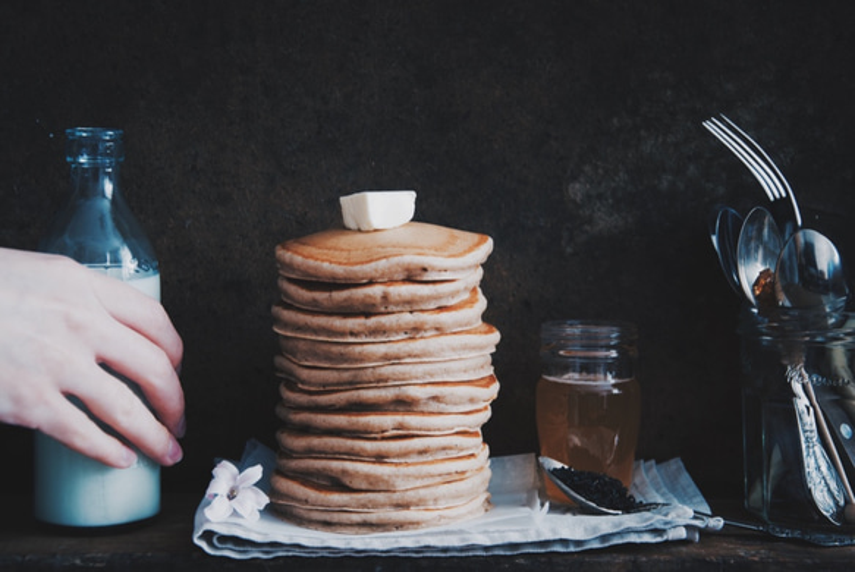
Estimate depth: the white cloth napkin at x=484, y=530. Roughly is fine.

79 cm.

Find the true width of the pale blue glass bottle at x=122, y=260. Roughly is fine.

7 cm.

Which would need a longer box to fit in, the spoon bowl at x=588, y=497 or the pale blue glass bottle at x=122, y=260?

The pale blue glass bottle.

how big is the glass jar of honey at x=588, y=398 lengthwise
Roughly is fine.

11 cm.

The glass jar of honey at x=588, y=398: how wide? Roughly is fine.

6 cm.

